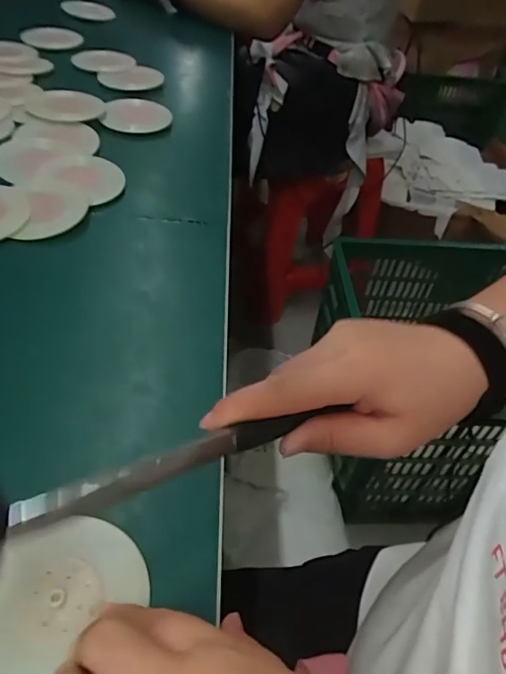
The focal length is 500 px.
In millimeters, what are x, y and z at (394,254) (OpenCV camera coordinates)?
(308, -179, 1103)

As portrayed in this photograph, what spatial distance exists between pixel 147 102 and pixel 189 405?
0.462m

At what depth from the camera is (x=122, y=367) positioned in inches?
14.21

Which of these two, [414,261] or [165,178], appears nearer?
[165,178]

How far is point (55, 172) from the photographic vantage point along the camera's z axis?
1.658 ft

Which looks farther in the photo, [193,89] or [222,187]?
[193,89]

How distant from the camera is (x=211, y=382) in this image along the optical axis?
371 mm

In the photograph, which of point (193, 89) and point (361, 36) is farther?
point (361, 36)

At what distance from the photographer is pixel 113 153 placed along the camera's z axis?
560mm

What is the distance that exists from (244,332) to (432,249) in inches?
22.25

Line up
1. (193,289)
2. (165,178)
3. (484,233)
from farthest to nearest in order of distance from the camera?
(484,233) → (165,178) → (193,289)

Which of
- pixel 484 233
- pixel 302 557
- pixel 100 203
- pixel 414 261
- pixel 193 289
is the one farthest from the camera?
pixel 484 233

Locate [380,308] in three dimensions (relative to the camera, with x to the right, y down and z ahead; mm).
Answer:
(302, -66, 1195)

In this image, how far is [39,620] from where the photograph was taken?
23.9cm

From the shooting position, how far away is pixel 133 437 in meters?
0.324

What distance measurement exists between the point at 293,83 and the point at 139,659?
3.585ft

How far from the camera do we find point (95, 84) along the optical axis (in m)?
0.688

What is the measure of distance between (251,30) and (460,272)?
2.192 feet

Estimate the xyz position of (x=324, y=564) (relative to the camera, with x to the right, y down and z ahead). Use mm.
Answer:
(70, 222, 485)

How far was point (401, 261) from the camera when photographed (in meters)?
1.117

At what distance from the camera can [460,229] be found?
5.052ft

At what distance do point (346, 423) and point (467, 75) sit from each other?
2.053 m

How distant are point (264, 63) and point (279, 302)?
1.936ft
